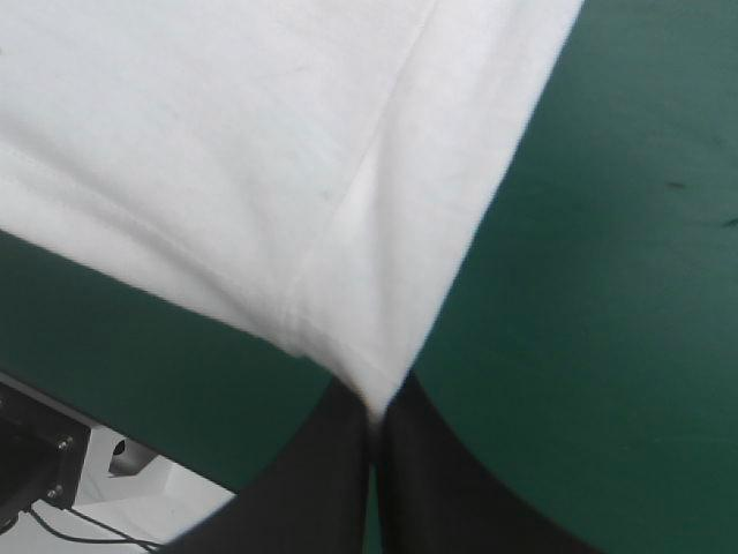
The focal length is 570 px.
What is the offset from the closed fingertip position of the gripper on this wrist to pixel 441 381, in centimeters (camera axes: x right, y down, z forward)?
(2.4, 1.3, 7.5)

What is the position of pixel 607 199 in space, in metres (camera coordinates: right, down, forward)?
(0.069, -0.015, 0.165)

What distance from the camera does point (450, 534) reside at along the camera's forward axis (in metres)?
0.062

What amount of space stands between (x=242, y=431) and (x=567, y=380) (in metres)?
0.124

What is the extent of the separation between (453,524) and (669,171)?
0.131 m

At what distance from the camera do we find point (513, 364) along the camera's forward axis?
0.618 ft

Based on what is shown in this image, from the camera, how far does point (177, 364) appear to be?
0.728ft

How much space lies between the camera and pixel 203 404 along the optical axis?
22.5cm

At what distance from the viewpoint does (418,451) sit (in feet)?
0.272

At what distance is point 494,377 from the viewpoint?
192 millimetres

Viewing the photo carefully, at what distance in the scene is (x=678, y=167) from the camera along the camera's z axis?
6.24 inches

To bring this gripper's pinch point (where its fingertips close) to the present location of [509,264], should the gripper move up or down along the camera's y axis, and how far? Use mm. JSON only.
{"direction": "up", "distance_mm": 28}

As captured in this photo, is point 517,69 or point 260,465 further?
point 260,465

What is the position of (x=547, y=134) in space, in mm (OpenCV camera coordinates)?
(51, -33, 163)

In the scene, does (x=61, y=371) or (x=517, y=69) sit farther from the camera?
(x=61, y=371)

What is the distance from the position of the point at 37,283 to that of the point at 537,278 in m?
0.188

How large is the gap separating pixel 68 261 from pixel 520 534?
8.02 inches

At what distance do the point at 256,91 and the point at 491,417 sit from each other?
0.133 meters

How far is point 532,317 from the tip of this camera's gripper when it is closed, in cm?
7.9

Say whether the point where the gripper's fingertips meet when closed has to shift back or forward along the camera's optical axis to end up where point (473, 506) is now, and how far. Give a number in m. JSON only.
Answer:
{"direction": "back", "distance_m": 0.053}

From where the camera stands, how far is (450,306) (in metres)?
0.188

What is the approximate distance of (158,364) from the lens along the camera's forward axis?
224 millimetres

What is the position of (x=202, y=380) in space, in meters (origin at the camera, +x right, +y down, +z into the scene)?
(-0.064, 0.050, 0.222)

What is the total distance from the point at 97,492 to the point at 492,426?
275 millimetres

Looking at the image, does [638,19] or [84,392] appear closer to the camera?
[638,19]
